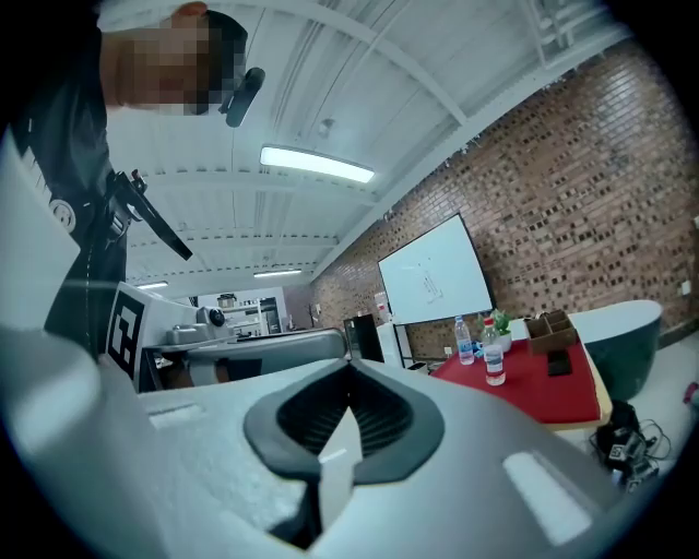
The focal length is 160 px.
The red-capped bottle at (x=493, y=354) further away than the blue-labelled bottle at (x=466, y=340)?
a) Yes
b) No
b)

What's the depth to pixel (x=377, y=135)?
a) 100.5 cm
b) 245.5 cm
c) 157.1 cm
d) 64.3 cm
c)

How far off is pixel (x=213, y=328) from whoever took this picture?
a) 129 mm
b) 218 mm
a)

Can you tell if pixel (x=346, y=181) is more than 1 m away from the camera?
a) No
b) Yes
b)

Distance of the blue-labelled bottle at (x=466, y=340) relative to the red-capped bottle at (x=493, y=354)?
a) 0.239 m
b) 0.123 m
a)

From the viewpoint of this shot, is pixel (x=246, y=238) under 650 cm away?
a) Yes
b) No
a)

